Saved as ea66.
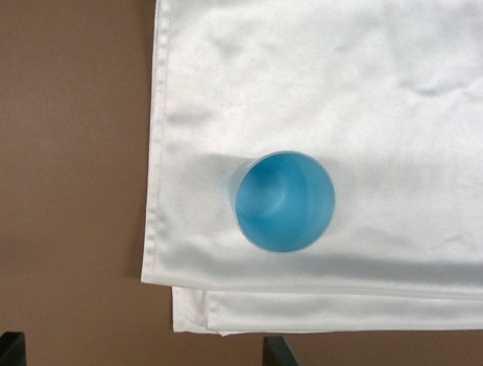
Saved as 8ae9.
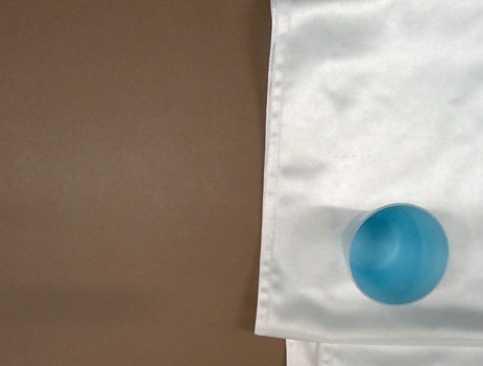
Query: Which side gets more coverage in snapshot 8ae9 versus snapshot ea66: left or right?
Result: Left
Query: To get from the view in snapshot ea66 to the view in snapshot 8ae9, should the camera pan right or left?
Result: Left
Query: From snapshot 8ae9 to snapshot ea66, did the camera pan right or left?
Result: Right
